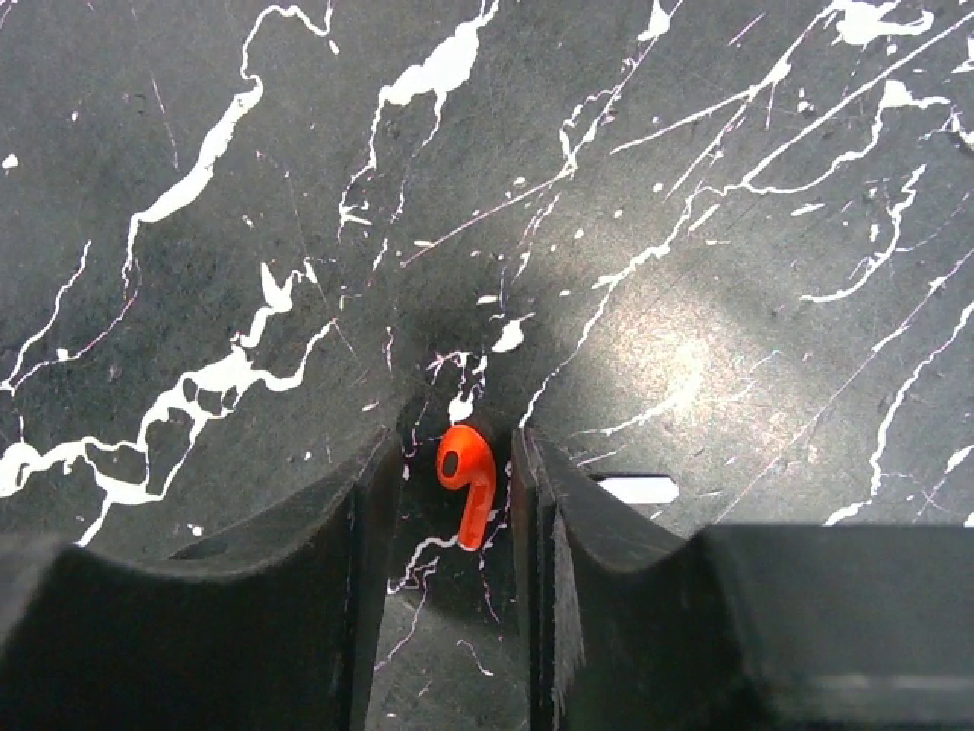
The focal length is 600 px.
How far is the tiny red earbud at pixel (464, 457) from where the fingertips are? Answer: 0.2 in
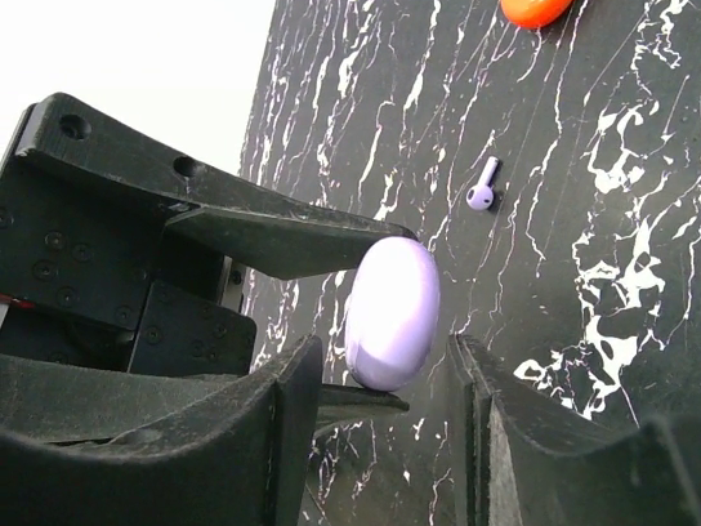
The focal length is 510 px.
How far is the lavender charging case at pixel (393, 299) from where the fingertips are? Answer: 0.6 in
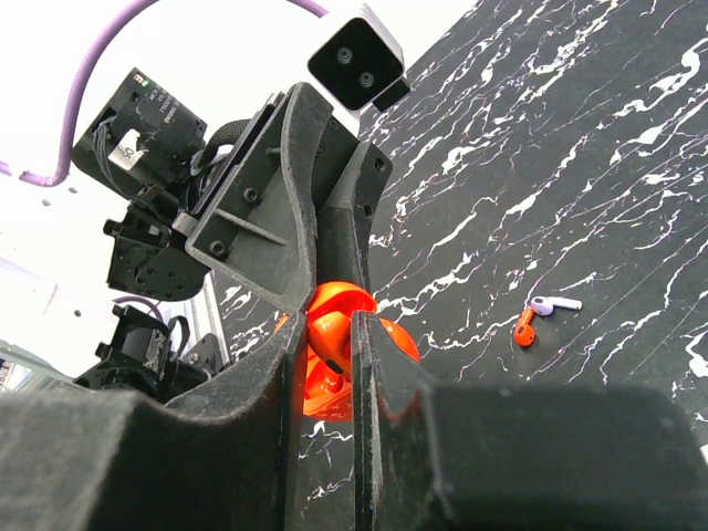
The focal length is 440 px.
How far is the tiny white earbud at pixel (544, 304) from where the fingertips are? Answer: 8.5 in
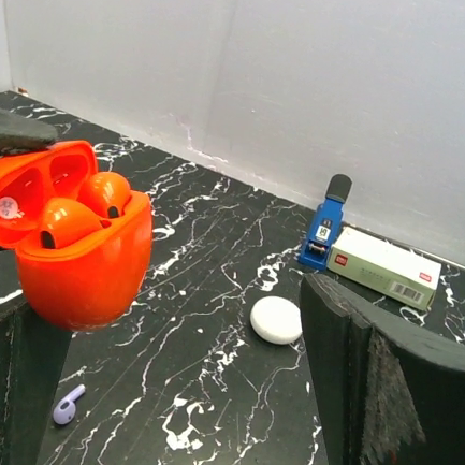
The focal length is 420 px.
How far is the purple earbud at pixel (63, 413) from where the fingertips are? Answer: 7.5 in
